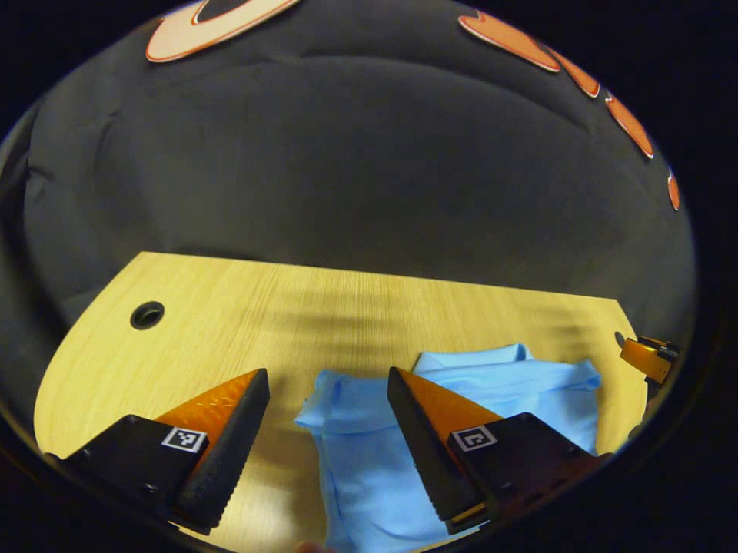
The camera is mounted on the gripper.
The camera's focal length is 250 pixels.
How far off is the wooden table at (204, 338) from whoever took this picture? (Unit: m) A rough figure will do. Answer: About 0.23 meters
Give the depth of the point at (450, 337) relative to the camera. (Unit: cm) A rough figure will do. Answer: About 28 centimeters
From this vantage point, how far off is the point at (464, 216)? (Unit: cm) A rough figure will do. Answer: About 28 centimeters
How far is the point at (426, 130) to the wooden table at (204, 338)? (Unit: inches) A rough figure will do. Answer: About 14 inches
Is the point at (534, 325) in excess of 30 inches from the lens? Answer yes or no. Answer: No
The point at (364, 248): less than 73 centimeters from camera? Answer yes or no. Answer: Yes
